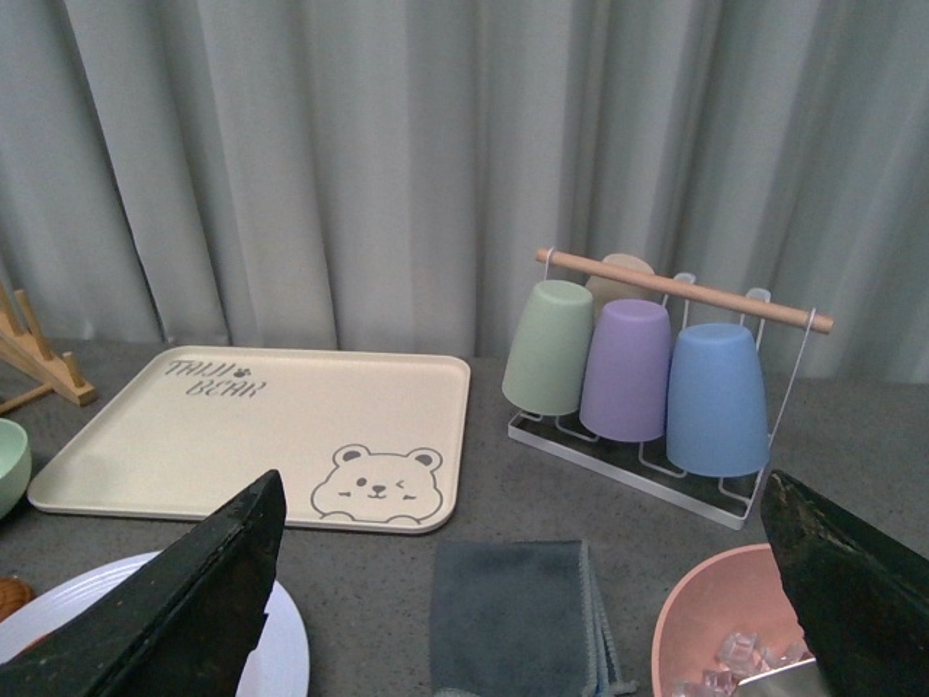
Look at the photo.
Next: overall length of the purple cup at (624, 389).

approx. 118 millimetres

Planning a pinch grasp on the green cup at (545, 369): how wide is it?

approx. 69 millimetres

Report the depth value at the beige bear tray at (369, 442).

approx. 577 millimetres

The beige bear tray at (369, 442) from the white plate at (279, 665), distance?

approx. 252 millimetres

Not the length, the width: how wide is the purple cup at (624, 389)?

approx. 66 millimetres

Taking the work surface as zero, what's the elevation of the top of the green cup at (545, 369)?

approx. 166 millimetres

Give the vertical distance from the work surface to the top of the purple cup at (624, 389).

approx. 166 millimetres

